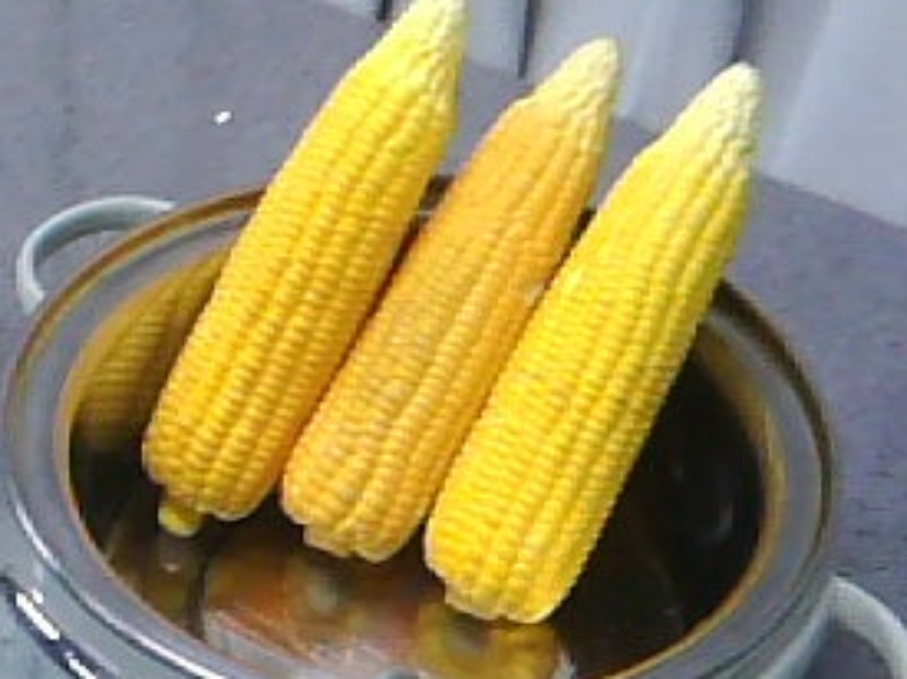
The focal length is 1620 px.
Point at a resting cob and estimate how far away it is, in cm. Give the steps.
Position in the image: (324, 232)
Edge pixels: (251, 220), (376, 287)
Size in pixels = sqrt((376 - 251)^2 + (287 - 220)^2) = 142 px
Actual size: about 4.4 cm
Depth = focal length * actual size / size in pixels = 1620 * 4.4 / 142 = 50.2 cm
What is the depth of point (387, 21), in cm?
92.6
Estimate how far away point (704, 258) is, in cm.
48.4
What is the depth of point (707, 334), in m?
0.508
